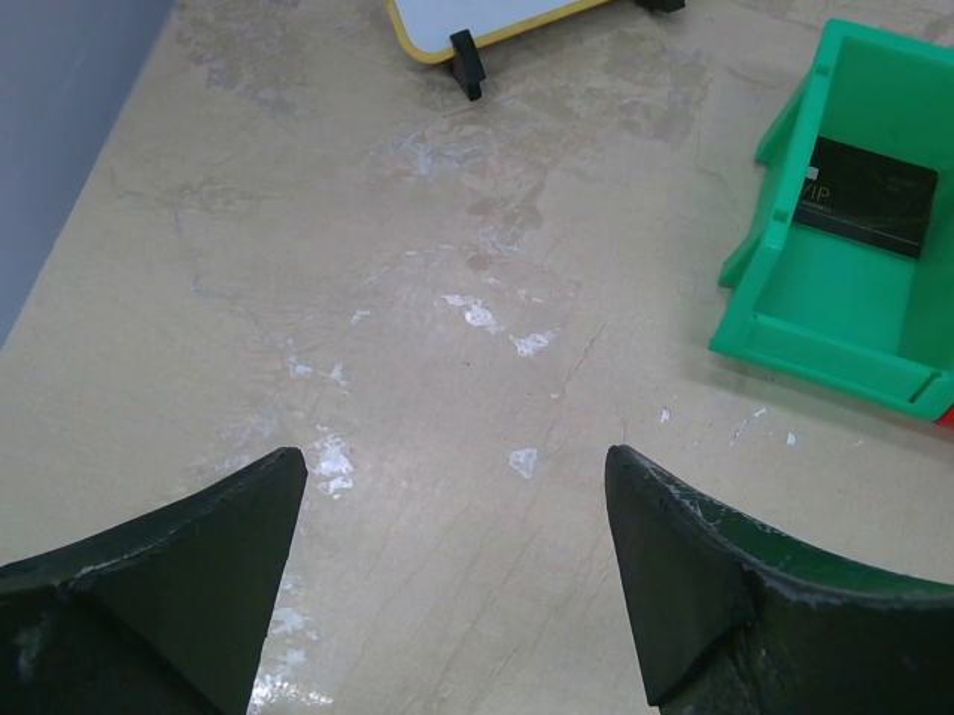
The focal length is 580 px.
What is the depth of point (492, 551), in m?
0.318
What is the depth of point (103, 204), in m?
0.389
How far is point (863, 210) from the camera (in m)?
0.351
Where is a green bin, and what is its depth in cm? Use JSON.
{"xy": [842, 313], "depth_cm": 34.2}
